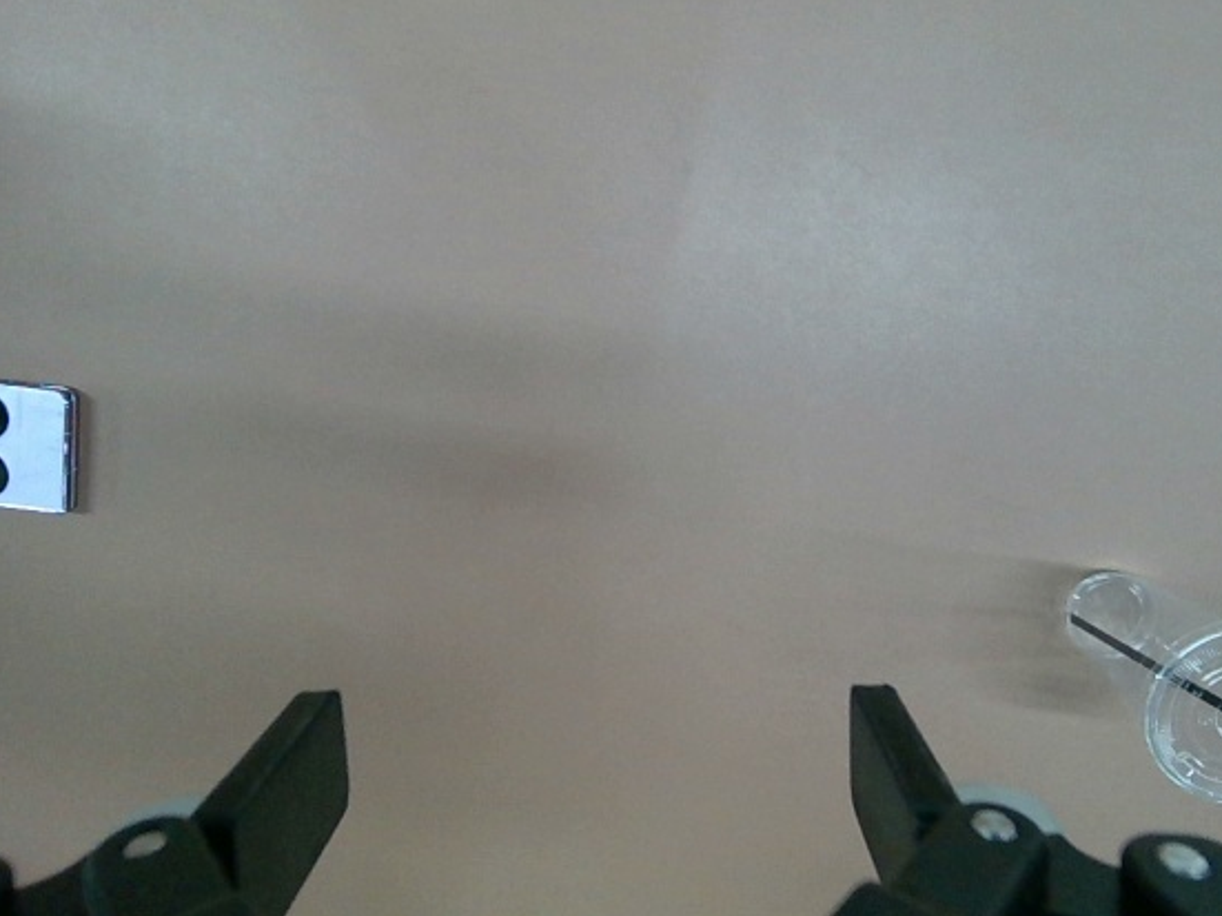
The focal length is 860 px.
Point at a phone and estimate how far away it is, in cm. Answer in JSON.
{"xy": [18, 444], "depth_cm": 57.4}
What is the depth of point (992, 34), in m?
0.54
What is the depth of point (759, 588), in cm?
58.7
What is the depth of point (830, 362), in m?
0.57
